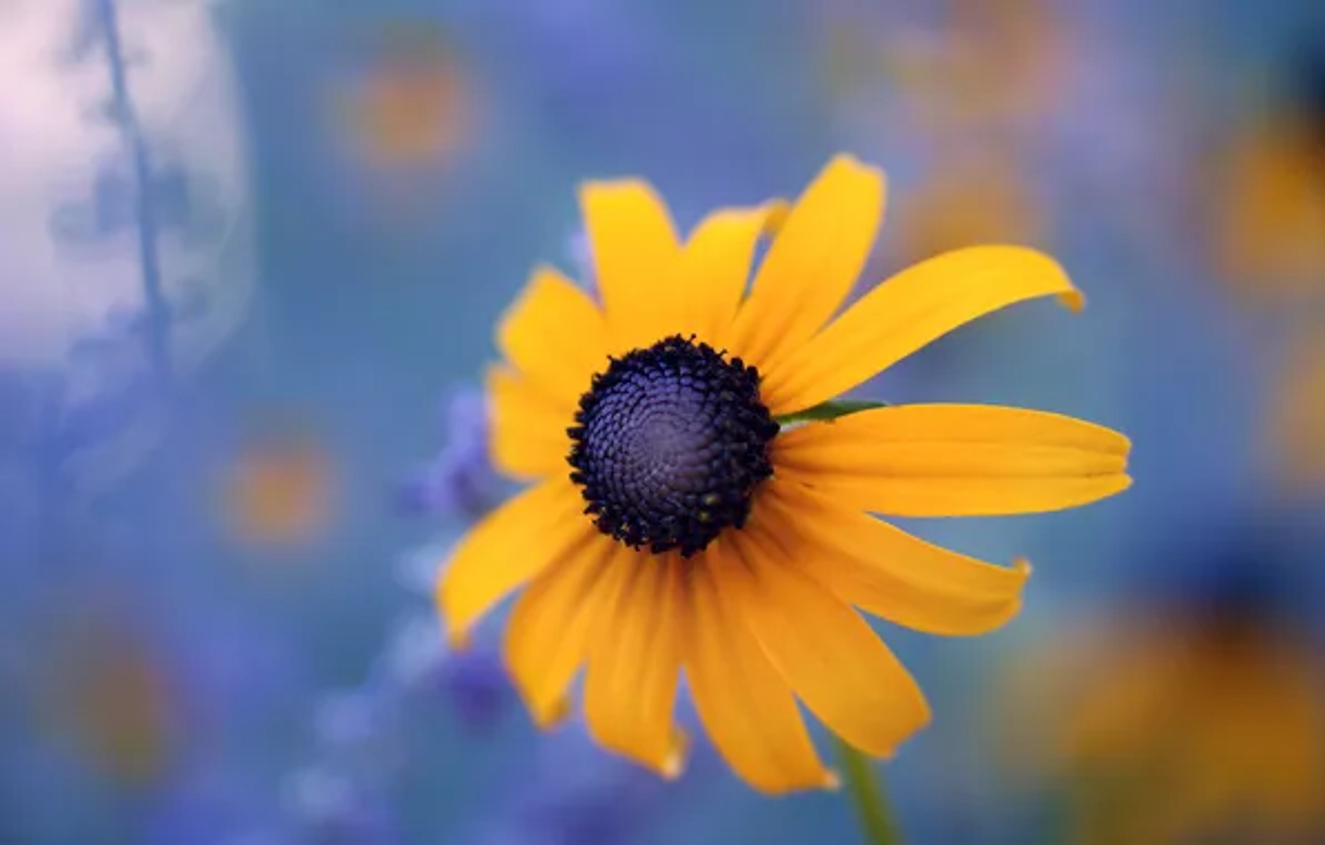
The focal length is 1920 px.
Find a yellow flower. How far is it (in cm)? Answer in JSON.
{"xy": [743, 483], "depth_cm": 14.6}
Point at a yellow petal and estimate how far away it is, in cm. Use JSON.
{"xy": [957, 459], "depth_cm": 14.0}
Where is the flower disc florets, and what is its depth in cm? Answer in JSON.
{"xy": [672, 445], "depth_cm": 14.6}
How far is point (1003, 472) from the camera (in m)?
0.138
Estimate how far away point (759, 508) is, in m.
0.149
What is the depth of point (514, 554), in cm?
16.0
